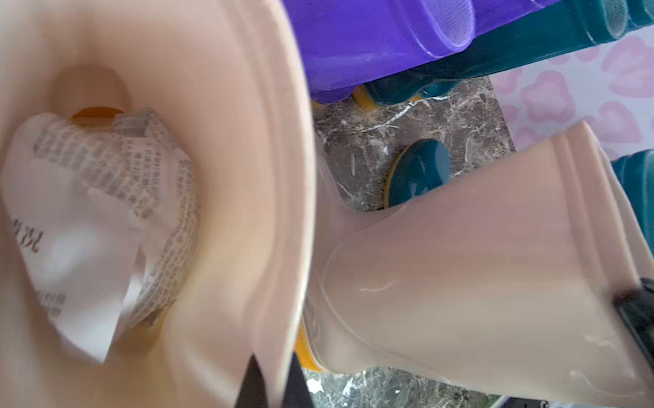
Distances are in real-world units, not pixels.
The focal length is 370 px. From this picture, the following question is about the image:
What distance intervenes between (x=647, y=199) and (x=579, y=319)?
15.1 centimetres

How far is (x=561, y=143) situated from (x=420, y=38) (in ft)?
0.280

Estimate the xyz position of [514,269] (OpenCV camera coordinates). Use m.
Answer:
(0.090, 0.028, 0.199)

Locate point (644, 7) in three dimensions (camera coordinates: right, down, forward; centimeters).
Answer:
(27.1, -16.2, 34.6)

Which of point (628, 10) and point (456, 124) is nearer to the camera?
point (628, 10)

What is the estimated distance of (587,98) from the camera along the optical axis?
669 millimetres

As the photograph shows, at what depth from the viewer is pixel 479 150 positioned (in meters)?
0.654

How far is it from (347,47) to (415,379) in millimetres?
424

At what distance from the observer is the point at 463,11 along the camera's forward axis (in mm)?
208

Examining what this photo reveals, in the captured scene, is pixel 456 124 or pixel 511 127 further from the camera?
pixel 511 127

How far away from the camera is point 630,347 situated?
7.71 inches

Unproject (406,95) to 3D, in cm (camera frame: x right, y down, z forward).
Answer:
(9.8, -13.3, 47.8)

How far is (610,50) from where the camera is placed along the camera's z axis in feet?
2.046

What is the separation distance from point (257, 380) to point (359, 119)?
18.16 inches

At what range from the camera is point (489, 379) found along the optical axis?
231 mm

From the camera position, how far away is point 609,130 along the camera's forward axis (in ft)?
2.186

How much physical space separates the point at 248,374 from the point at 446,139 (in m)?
0.581

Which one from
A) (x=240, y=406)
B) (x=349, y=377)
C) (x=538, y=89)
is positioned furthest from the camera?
(x=538, y=89)

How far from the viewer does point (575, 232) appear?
19.1 centimetres

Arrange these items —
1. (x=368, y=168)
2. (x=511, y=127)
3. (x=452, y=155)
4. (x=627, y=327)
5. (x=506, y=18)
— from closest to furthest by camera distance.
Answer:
(x=627, y=327), (x=506, y=18), (x=368, y=168), (x=452, y=155), (x=511, y=127)

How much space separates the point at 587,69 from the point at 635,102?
80 mm

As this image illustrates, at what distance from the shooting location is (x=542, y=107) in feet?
2.379

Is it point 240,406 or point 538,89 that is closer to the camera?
point 240,406
